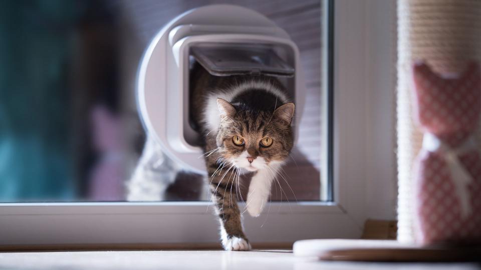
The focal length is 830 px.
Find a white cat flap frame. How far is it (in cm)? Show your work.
Location: (176, 72)
Opposite edges: (144, 124), (261, 15)
Size in pixels = √((261 - 144)² + (124 - 15)²) = 160 px
Physical size ≈ 25.3 cm
Distance = focal length × physical size / size in pixels = 830 × 25.3 / 160 = 131.2 cm
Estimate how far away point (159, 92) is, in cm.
130.9
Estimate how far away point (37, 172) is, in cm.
141.0
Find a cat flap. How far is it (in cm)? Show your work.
Location: (240, 60)
Opposite edges: (190, 53), (293, 69)
Size in pixels = √((293 - 190)² + (69 - 53)²) = 104 px
Physical size ≈ 16.6 cm
Distance = focal length × physical size / size in pixels = 830 × 16.6 / 104 = 132.5 cm
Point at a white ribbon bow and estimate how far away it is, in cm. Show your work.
Location: (454, 166)
Opposite edges: (431, 133), (471, 211)
Size in pixels = √((471 - 431)² + (211 - 133)²) = 88 px
Physical size ≈ 10.5 cm
Distance = focal length × physical size / size in pixels = 830 × 10.5 / 88 = 99.0 cm
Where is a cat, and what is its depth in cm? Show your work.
Location: (240, 140)
Opposite edges: (239, 76), (242, 250)
Size in pixels = √((242 - 239)² + (250 - 76)²) = 174 px
Physical size ≈ 27.2 cm
Distance = focal length × physical size / size in pixels = 830 × 27.2 / 174 = 129.7 cm
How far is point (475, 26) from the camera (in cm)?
104.7
